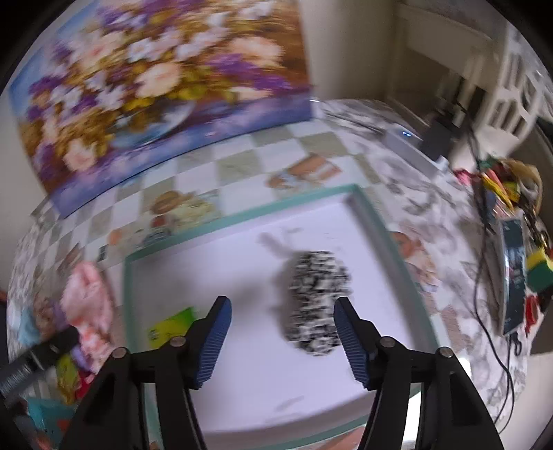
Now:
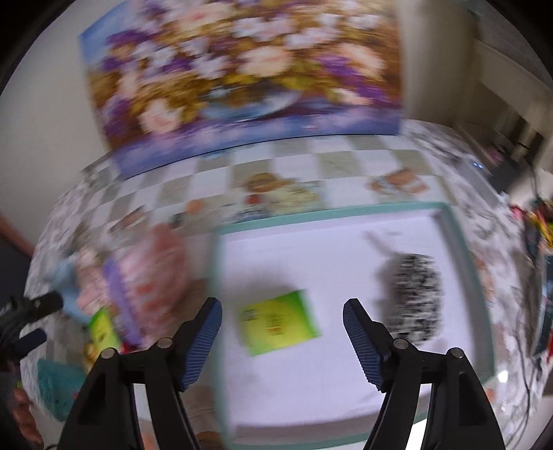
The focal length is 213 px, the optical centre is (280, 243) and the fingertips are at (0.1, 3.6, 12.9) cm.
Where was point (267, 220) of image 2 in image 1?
[166, 240]
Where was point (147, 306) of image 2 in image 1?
[84, 337]
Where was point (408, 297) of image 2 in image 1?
[302, 303]
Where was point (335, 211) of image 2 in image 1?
[228, 219]
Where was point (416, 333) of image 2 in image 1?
[323, 340]
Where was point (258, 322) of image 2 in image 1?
[159, 341]
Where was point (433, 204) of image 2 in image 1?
[343, 189]
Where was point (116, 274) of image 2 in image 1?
[60, 311]
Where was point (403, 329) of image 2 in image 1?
[303, 337]
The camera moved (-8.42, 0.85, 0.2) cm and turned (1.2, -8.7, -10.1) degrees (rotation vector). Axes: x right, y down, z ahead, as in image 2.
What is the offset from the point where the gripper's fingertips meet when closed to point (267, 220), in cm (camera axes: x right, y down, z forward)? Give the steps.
Same point in image 1: (166, 240)
Lens distortion: too large to triangulate
Estimated depth ≈ 22.7 cm
Right of the camera = (x - centre x) · depth / focal length = (267 - 280) · 22.7 / 213 = -1.4 cm
Down from the camera = (y - centre y) · depth / focal length = (220 - 243) · 22.7 / 213 = -2.5 cm
Offset = (right, down, depth) - fingertips = (-1.4, -2.5, 22.7) - (0.1, 3.6, 12.9) = (-1.5, -6.1, 9.8) cm
Is that point where the fingertips would close? no
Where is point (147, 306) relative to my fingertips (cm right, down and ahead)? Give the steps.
Same point in image 1: (84, 337)
Lens distortion: too large to triangulate
Estimated depth ≈ 17.4 cm
Right of the camera ≈ -13.1 cm
Down from the camera ≈ 6.2 cm
Offset = (right, down, depth) - fingertips = (-13.1, 6.2, 17.4) - (0.1, 3.6, 12.9) = (-13.2, 2.6, 4.5) cm
Is that point where the fingertips would close? no
